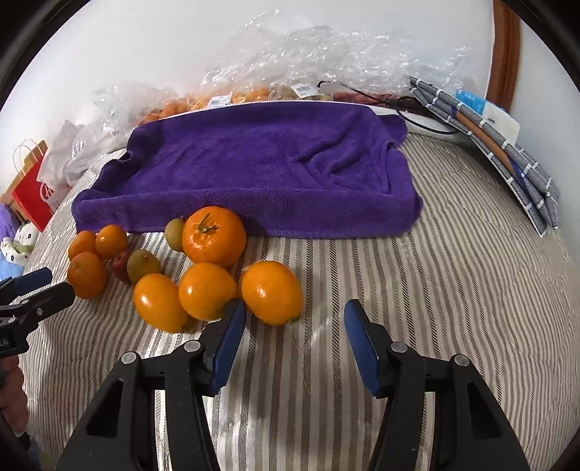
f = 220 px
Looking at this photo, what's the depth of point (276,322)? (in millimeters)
about 113 millimeters
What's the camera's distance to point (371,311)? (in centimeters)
about 12 centimeters
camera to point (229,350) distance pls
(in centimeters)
about 8 centimeters
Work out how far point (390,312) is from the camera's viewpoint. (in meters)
about 0.12 meters
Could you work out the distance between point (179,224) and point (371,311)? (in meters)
about 0.14 meters
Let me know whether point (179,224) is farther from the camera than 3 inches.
yes
